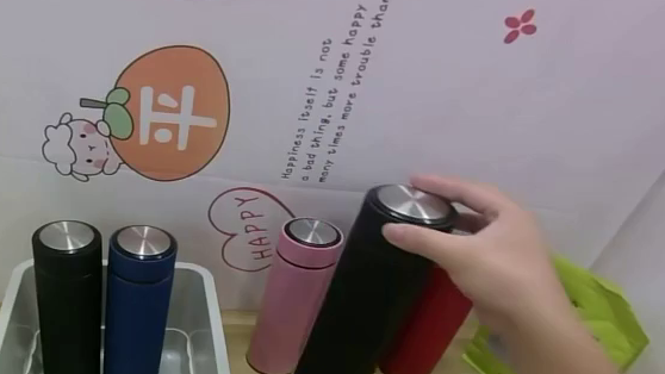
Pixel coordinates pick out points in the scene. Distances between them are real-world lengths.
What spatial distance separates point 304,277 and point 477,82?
276 mm

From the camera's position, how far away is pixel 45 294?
1.625ft

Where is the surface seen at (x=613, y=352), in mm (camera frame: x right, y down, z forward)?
(284, 195, 660)

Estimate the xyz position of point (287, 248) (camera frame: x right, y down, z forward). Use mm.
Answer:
(-44, 68, 585)

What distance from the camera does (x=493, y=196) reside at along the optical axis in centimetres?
41.7

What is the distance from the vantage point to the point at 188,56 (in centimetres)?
56.7

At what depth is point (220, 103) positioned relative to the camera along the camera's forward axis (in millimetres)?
599

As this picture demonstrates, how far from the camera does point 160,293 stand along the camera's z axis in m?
0.523

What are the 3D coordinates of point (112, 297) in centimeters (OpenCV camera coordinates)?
(-20.5, 11.3, 50.4)

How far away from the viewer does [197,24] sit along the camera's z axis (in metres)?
0.547

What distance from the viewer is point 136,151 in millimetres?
597

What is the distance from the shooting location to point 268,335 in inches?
25.33

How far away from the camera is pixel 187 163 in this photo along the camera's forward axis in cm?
62.4
